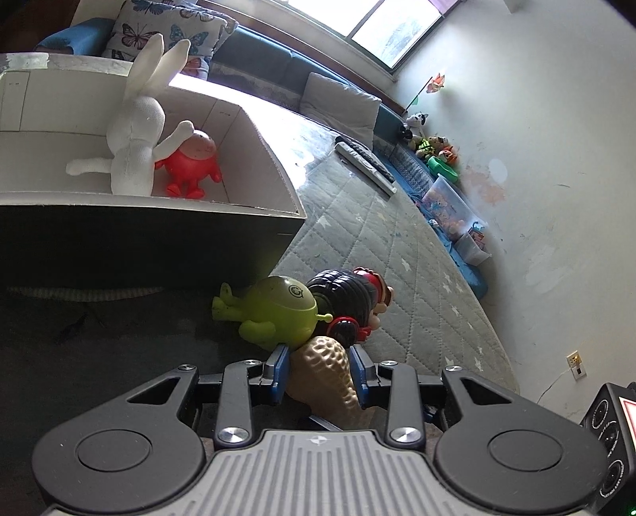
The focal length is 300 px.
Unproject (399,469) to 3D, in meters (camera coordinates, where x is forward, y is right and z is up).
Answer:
(0.051, 0.017, -0.040)

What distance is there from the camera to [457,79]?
1915 mm

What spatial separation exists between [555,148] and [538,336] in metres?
1.27

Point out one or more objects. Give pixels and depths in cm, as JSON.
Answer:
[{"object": "doll", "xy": [350, 302], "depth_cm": 20.5}, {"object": "peanut toy", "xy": [326, 377], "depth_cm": 15.2}, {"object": "green toy", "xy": [278, 314], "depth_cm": 16.4}, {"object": "white rabbit", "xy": [137, 131], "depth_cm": 17.0}, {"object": "box", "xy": [254, 139], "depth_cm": 23.9}]

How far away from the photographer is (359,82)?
7.206 ft

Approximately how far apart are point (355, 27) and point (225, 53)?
1.52 metres

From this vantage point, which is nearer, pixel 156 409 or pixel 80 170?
pixel 156 409

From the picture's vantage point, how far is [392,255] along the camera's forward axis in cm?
40.1

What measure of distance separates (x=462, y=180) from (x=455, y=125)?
503 millimetres

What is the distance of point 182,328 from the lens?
169 millimetres

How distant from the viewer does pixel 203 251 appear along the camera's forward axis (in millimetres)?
161

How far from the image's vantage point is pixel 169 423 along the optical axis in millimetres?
61

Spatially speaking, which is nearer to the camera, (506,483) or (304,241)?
(506,483)

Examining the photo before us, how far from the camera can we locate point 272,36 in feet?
5.22

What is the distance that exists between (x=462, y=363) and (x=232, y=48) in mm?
1869

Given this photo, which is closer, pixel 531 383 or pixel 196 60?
pixel 196 60

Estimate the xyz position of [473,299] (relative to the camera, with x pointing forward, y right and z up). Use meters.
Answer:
(0.511, 0.293, -0.038)

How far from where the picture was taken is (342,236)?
0.35 meters
